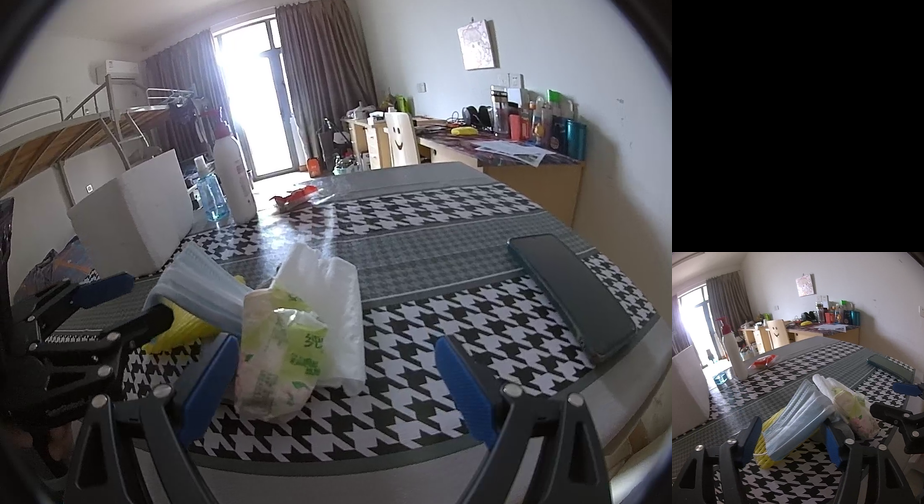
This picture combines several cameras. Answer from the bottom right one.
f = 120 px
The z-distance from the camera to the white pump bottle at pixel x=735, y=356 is 288 millimeters.
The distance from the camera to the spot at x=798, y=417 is 114 millimeters.
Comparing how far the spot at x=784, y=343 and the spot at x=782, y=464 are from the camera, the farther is the spot at x=784, y=343.
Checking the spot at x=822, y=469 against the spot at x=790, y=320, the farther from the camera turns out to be the spot at x=790, y=320.
